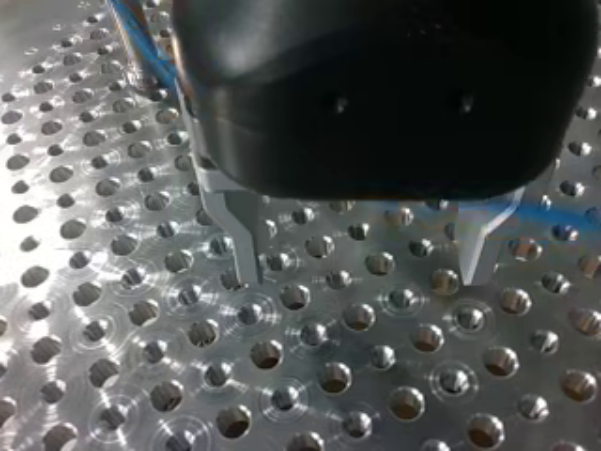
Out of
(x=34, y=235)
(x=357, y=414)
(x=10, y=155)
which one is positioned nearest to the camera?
(x=357, y=414)

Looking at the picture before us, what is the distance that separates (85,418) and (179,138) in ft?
0.360

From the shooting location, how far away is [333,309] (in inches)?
6.56

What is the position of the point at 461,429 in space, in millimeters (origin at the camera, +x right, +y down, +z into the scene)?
(40, 51, 141)

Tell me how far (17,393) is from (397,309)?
10.8 cm

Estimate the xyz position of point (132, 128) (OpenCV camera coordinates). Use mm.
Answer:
(-66, -38, 229)

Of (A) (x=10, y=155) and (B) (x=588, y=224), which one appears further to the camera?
(A) (x=10, y=155)

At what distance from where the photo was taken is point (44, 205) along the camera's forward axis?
0.667 feet

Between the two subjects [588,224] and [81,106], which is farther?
[81,106]

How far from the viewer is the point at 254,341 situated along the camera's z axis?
0.162 metres

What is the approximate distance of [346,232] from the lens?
0.184 m

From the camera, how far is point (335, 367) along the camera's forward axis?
0.155m

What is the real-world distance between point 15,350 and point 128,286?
0.116 feet

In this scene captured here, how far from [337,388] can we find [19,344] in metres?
0.093

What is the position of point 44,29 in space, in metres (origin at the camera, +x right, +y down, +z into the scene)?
(-0.120, -0.092, 0.276)

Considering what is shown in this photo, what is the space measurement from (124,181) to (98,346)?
66 mm

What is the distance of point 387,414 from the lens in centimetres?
14.5

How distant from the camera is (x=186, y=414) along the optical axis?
15.0 centimetres

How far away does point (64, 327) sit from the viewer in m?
0.171

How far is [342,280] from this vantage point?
0.173m

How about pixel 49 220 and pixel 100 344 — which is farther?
pixel 49 220

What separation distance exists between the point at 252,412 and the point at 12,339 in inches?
3.00

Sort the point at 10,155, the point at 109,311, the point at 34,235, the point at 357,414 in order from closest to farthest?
1. the point at 357,414
2. the point at 109,311
3. the point at 34,235
4. the point at 10,155
